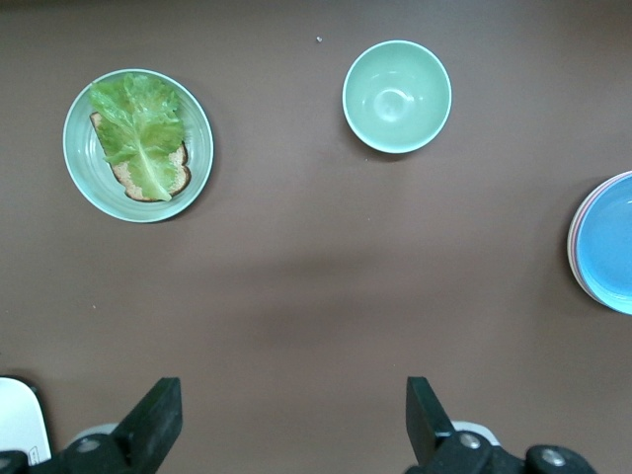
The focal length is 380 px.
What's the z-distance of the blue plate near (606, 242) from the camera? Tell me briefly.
Depth: 539 mm.

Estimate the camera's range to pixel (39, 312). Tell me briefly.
556 mm from the camera.

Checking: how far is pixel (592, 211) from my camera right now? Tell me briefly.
529 mm from the camera.

